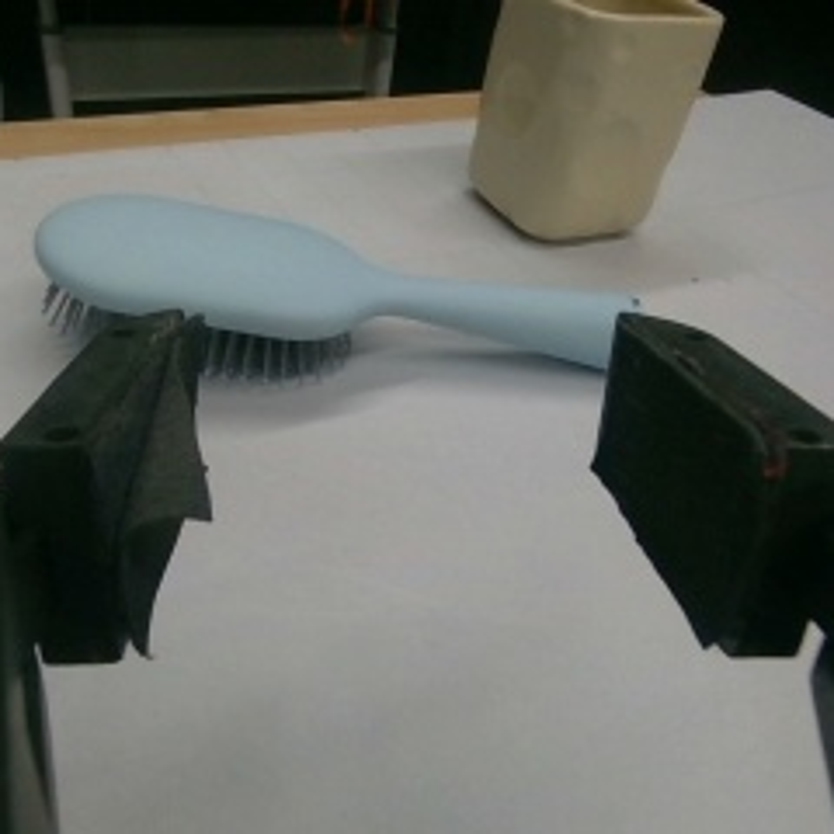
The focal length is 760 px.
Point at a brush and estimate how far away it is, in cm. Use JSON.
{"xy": [137, 251], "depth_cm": 25.2}
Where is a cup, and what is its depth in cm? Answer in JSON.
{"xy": [599, 60], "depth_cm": 32.0}
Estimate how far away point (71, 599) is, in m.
0.081
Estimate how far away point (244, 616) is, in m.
0.204
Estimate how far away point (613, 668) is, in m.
0.204
